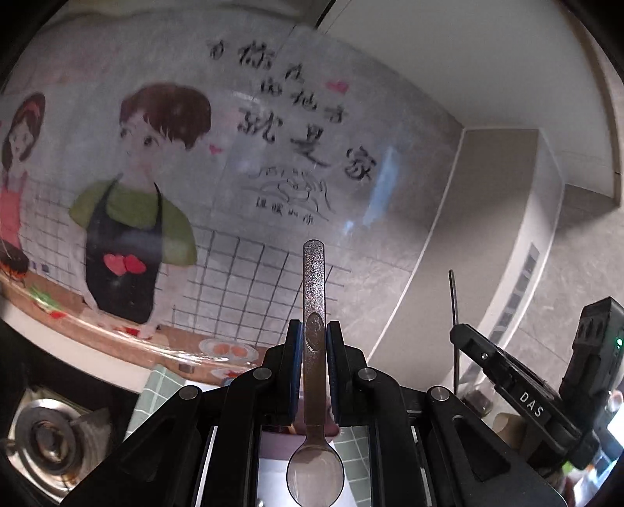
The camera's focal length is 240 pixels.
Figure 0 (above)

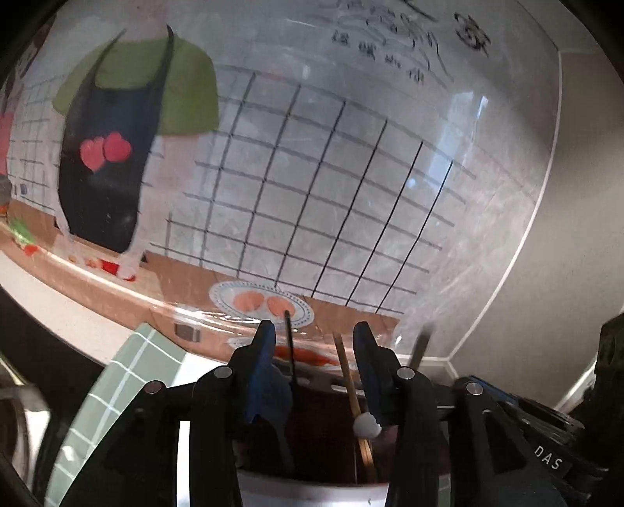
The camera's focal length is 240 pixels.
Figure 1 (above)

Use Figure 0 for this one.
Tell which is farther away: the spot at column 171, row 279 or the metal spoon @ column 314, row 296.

The spot at column 171, row 279 is further.

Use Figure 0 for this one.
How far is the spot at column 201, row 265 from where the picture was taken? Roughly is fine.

About 35 centimeters from the camera.

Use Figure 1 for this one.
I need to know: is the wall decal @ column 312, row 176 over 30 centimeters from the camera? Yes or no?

No.

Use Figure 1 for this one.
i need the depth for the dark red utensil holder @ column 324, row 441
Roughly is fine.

13 centimeters or so.

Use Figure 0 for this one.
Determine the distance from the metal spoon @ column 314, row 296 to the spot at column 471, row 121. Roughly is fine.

Roughly 51 centimeters.

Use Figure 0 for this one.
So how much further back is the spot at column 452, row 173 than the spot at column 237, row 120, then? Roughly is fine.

The spot at column 452, row 173 is farther by 13 centimeters.

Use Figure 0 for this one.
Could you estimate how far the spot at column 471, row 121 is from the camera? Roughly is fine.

That's 35 centimeters.

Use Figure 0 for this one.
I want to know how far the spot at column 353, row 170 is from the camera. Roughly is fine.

It's about 37 centimeters away.

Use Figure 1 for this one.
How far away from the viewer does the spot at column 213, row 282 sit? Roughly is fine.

Depth: 24 centimeters.

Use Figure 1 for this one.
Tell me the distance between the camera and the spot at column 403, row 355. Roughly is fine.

It's roughly 32 centimeters from the lens.

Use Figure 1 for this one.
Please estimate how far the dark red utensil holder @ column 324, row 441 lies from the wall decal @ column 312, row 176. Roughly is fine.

Around 21 centimeters.

